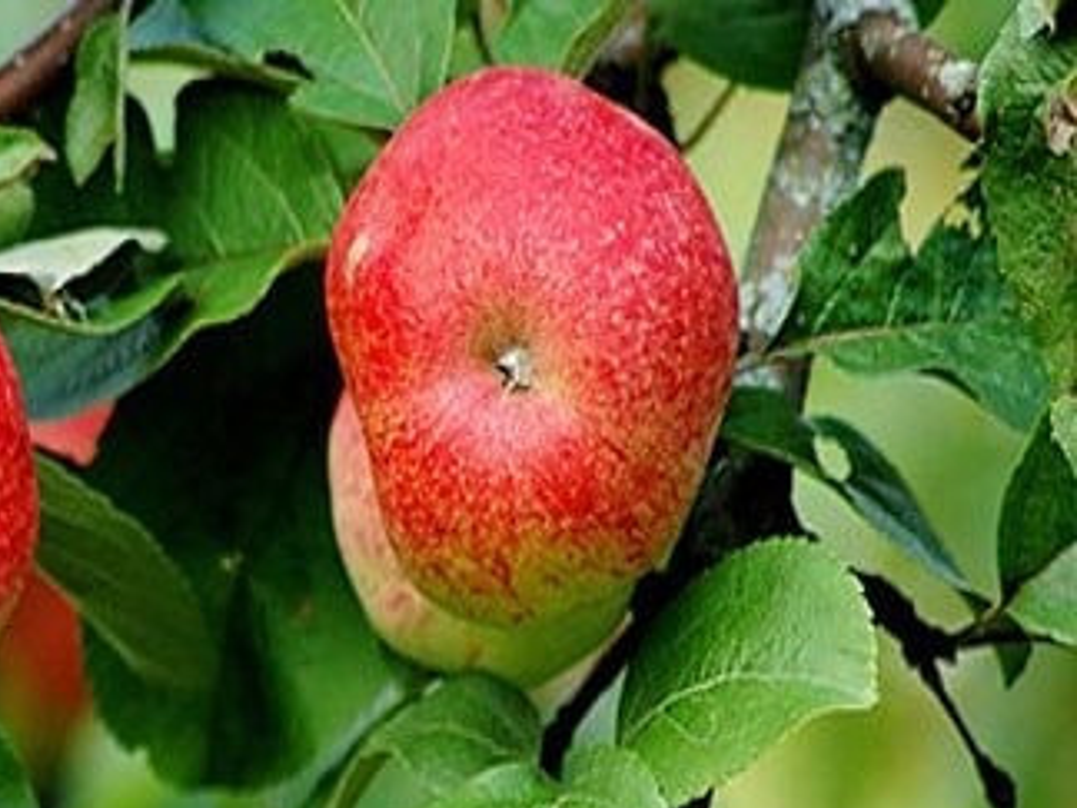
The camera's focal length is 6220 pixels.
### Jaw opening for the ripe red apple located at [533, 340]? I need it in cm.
Around 5.8 cm, I'd say.

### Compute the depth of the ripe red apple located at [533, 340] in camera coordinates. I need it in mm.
Maybe 922 mm.

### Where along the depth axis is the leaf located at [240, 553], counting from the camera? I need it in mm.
Roughly 1093 mm.

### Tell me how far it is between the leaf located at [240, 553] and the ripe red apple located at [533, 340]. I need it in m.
0.178 m or so.

